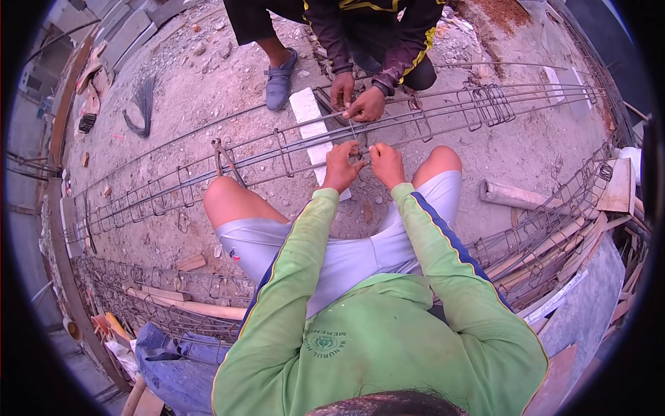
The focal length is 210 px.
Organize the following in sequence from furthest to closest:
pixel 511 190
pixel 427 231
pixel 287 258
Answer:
pixel 511 190, pixel 427 231, pixel 287 258

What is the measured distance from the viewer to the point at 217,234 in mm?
419

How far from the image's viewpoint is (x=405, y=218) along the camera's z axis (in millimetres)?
433

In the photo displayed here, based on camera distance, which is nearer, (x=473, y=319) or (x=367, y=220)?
(x=473, y=319)

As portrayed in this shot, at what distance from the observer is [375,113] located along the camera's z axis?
0.54m

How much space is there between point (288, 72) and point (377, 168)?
549 millimetres

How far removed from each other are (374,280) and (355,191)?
0.38m

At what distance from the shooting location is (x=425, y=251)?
370 mm

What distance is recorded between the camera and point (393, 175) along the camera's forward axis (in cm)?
47.2

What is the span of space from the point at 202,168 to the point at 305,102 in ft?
1.91

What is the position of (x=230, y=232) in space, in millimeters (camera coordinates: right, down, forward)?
(-217, 121, 402)

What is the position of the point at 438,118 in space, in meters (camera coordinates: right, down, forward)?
(0.417, -0.223, 0.748)

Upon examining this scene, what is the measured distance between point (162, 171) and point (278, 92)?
72.8cm

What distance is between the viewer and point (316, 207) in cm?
43.6

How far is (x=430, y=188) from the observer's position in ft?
1.60

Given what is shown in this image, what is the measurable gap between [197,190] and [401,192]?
838mm

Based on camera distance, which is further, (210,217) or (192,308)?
(192,308)

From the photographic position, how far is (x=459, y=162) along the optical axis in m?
0.51

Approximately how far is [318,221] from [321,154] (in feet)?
0.76

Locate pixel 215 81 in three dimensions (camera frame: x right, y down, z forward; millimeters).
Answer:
(-561, -445, 831)

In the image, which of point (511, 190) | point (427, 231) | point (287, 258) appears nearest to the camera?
point (287, 258)

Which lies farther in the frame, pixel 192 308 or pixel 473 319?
pixel 192 308

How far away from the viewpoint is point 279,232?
42.6 centimetres
